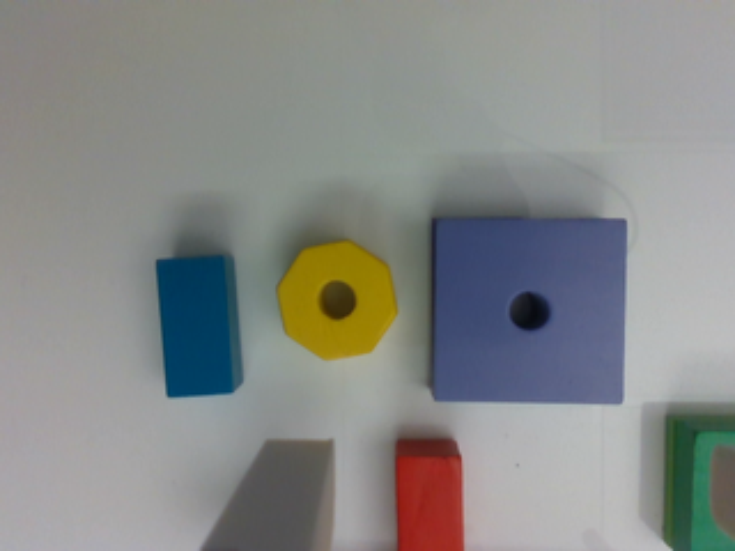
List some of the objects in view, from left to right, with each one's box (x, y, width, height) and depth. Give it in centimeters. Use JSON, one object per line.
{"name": "blue rectangular block", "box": [156, 255, 87, 142], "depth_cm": 30.2}
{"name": "yellow heptagonal block", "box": [278, 241, 119, 119], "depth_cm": 32.1}
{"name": "red rectangular block", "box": [395, 439, 69, 112], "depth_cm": 30.4}
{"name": "blue rectangular block", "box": [432, 218, 195, 186], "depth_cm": 31.8}

